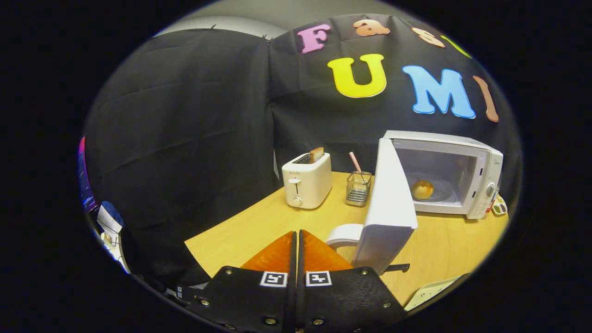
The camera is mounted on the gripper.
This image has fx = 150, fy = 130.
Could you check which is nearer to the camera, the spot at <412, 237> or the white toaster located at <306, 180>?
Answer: the spot at <412, 237>
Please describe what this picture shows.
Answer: A fisheye view shows a dark gripper with orange fingers facing a table that holds a white toaster with bread in it, a small dark holder with a pink-handled item, and an open white microwave with a rounded golden-brown item inside, in front of black fabric decorated with colorful letters.
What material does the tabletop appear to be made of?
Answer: The tabletop appears to be made of light-colored wood or a wood-like laminate.
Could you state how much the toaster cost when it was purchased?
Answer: The photo does not reveal the purchase price of the toaster.
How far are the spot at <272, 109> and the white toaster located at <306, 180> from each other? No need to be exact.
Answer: about 74 cm
